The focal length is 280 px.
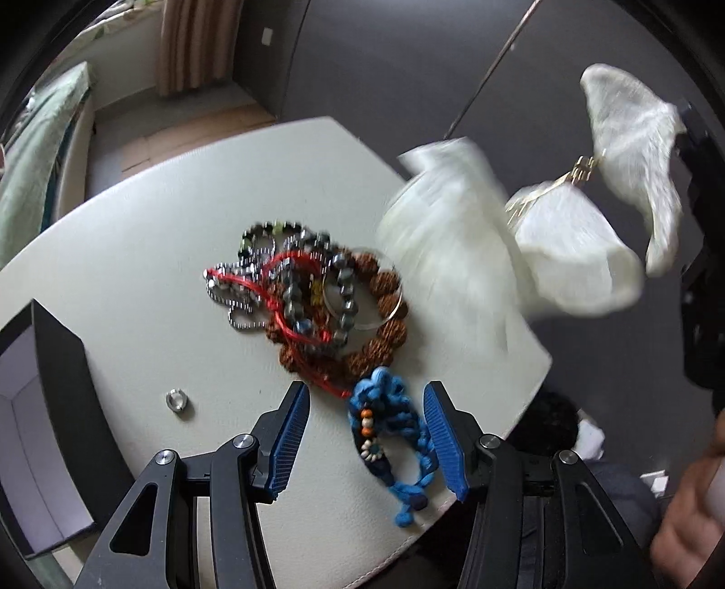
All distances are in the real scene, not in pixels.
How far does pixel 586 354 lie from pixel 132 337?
0.723 metres

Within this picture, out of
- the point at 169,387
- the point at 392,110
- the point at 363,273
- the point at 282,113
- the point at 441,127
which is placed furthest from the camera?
the point at 282,113

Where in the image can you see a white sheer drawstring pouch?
(630, 131)

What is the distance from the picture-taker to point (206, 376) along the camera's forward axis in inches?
5.37

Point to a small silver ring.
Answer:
[176,400]

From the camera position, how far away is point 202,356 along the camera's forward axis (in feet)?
0.460

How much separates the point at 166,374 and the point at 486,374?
0.212m

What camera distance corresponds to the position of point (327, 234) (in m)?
0.166

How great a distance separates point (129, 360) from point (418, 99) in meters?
0.700

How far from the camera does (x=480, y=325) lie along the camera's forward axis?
0.669 ft

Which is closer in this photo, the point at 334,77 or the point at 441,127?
the point at 441,127

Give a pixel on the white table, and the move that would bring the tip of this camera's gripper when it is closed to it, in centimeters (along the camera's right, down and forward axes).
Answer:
(136, 236), offset (-17.1, -9.4, 2.0)

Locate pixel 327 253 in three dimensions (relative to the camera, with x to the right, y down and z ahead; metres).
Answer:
(-0.022, -0.036, 0.160)

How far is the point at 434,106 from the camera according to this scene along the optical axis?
1.577ft

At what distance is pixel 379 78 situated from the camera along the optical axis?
0.527 m

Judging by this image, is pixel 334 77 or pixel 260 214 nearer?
pixel 260 214

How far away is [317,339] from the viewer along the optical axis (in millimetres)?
139

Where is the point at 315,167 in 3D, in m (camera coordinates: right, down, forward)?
(-0.045, -0.134, 0.227)

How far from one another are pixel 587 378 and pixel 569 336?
12.2 cm

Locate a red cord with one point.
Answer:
[273,303]

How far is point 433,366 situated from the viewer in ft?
0.590

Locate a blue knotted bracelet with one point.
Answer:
(389, 430)
